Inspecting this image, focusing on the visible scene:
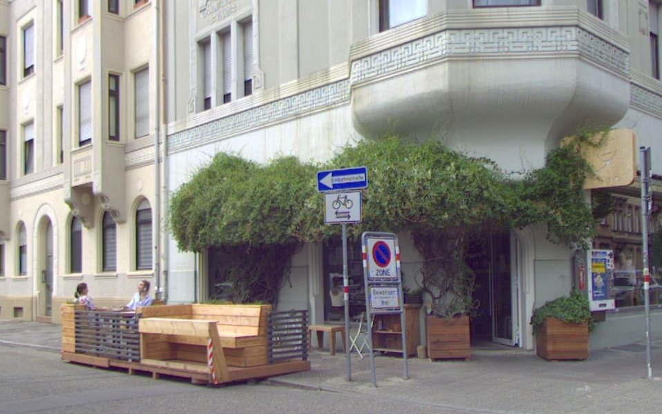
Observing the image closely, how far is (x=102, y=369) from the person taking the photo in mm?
11711

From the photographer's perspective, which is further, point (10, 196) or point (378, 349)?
point (10, 196)

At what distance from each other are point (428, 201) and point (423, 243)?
1.20 metres

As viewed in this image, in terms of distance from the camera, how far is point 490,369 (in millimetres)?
10303

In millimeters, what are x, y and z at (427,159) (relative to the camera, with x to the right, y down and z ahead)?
(1525, -713, 11273)

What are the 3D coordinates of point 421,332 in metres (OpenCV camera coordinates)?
(1.56, 2.10, 11.97)

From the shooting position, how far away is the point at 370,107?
483 inches

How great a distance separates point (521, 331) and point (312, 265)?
4.27 m

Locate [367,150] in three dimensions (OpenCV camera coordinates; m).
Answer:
(0.60, -0.92, 11.85)

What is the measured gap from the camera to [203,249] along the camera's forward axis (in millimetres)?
17189

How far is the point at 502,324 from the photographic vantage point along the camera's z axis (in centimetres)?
1480

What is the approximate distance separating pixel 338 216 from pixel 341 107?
4.14 metres

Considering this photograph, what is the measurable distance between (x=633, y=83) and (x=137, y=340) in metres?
9.60

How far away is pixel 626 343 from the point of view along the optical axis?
13121 mm

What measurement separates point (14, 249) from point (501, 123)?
21.0m

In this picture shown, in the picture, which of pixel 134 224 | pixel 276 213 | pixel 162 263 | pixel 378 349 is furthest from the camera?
pixel 134 224

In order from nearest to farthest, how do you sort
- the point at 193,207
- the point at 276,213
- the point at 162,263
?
1. the point at 276,213
2. the point at 193,207
3. the point at 162,263

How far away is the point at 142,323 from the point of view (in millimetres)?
11001

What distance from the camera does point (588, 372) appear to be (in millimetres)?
10117

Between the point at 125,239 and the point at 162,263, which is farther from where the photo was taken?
the point at 125,239

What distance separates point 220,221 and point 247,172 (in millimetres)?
1459

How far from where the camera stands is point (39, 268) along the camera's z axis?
2432 centimetres

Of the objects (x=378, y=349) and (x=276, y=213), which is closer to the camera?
(x=378, y=349)
